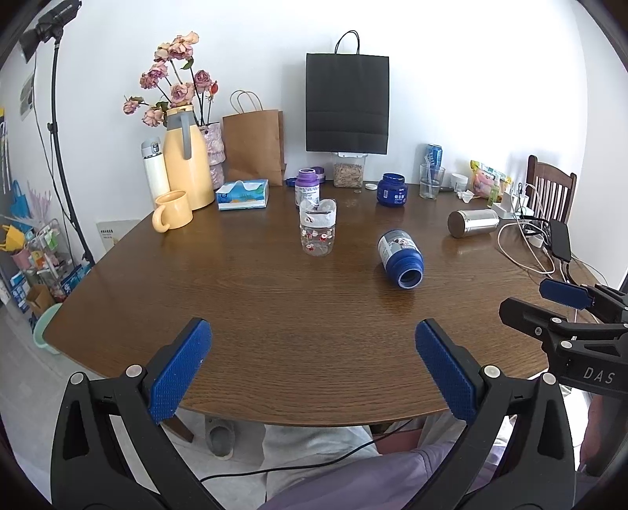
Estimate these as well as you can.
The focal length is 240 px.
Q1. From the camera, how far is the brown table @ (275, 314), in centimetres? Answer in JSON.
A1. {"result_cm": 32.6}

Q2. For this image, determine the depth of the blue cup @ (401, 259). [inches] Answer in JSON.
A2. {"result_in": 13.4}

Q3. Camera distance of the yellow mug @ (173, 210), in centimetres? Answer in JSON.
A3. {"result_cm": 52.6}

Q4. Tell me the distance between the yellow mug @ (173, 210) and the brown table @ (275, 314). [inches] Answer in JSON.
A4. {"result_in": 15.8}

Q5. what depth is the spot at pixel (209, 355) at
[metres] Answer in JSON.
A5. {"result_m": 0.262}

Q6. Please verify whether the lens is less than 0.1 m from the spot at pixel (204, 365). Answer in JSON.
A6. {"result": false}

